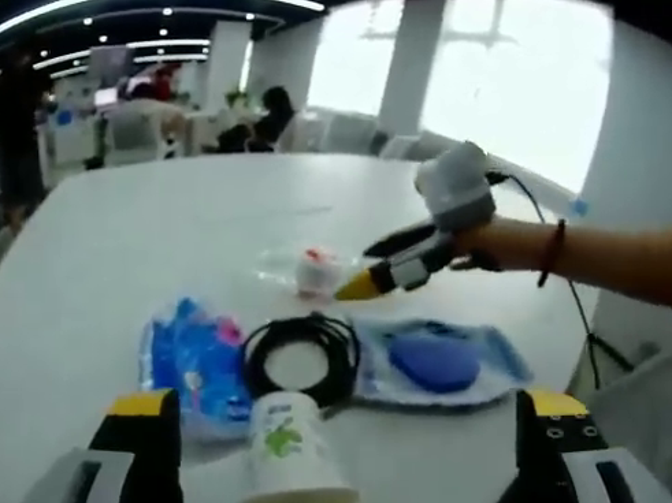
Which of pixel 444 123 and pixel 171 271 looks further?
pixel 444 123

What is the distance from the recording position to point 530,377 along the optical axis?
0.820 ft

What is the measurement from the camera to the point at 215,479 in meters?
0.149

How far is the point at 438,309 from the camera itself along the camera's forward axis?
0.383 meters

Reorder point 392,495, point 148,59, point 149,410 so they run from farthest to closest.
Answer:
point 148,59
point 392,495
point 149,410

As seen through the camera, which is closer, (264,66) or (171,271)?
(171,271)

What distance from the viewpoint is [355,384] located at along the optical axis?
23.5 cm

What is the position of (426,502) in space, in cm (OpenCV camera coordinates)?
(6.8, 19.1, 15.2)

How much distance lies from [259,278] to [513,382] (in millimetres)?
342

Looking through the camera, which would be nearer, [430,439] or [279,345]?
[430,439]

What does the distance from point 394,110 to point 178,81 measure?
4.395 metres

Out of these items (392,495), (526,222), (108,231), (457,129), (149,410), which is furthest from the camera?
(457,129)

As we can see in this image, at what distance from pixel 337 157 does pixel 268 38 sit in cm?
543.3

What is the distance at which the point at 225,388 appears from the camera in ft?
0.692

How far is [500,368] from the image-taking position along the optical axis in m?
0.277

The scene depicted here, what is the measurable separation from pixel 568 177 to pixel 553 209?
0.991ft

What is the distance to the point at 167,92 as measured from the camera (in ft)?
14.309

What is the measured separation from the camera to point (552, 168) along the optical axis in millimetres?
1764

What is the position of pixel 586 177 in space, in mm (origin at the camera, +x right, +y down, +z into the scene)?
(1849, -600, 1512)

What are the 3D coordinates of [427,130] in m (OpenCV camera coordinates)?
(0.912, -1.237, 2.663)

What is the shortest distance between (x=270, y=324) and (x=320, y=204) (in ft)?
1.370

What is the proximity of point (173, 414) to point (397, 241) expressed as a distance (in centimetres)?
28.1

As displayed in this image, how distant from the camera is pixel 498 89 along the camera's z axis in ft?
6.419
